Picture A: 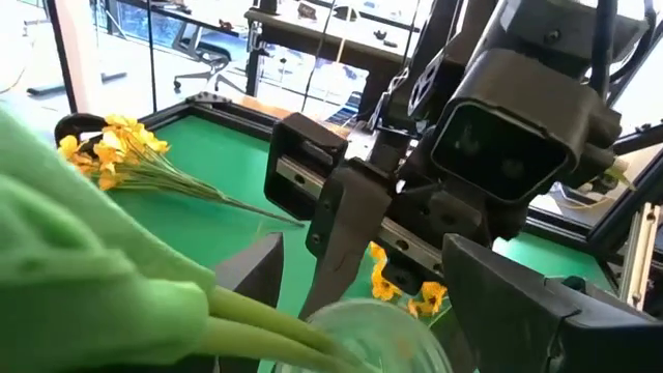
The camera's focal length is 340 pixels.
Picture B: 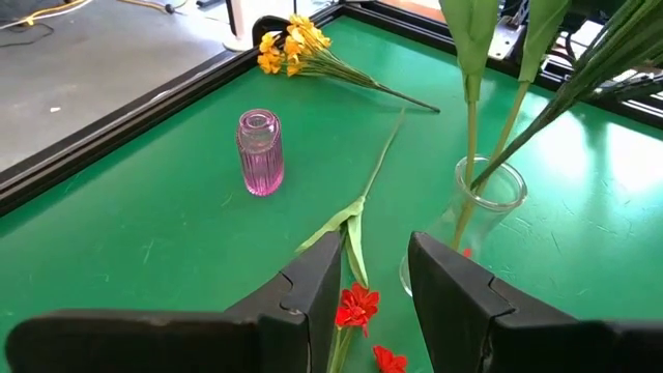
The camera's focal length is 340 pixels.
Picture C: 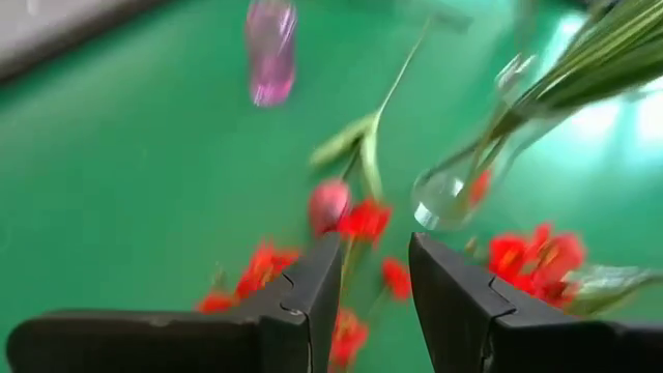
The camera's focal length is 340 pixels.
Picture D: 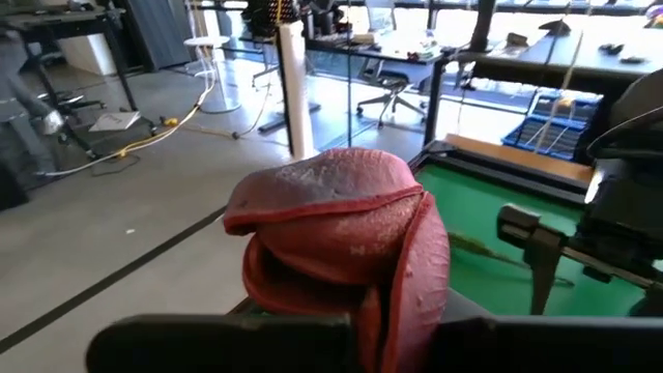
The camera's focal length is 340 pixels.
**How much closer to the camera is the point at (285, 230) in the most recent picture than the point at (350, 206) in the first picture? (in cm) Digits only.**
6.2

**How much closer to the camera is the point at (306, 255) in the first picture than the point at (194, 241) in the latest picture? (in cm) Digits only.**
147.6

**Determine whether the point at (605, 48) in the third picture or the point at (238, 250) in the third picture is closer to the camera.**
point at (605, 48) in the third picture

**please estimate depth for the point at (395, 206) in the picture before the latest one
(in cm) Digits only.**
31.0

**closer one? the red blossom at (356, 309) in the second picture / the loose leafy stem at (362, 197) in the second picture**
red blossom

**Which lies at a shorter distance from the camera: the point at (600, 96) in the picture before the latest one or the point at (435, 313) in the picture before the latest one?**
point at (435, 313) in the picture before the latest one

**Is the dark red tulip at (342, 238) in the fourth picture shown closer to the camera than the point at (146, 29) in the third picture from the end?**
Yes

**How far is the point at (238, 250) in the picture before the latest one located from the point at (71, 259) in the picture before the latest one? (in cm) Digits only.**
12.5

